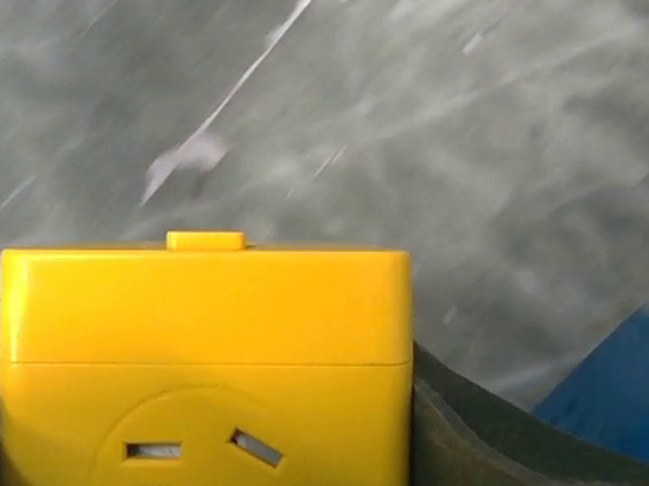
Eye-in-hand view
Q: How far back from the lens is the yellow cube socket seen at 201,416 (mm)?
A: 92 millimetres
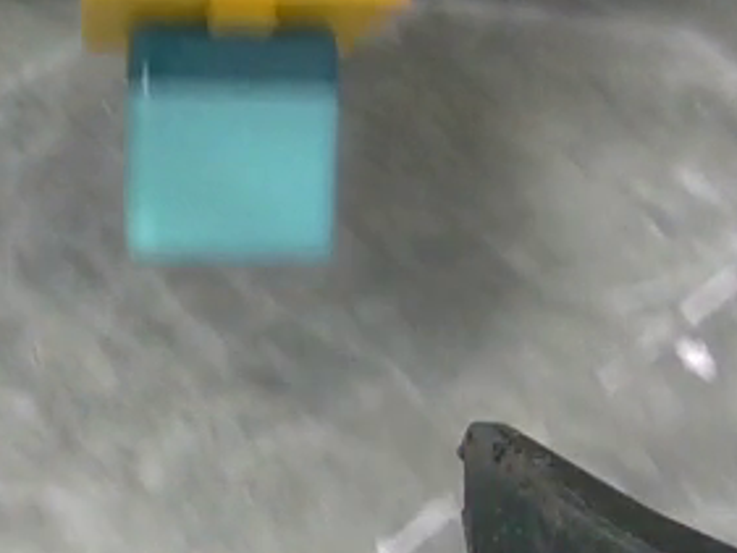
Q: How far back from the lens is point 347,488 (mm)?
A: 284 millimetres
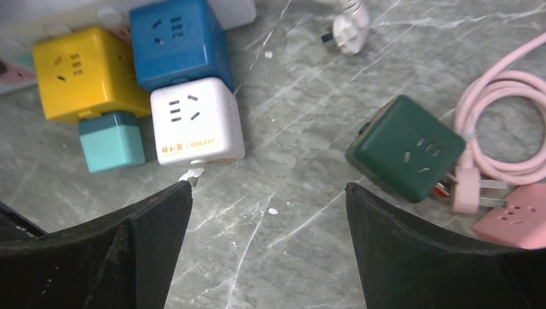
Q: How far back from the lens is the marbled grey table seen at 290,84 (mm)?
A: 254 millimetres
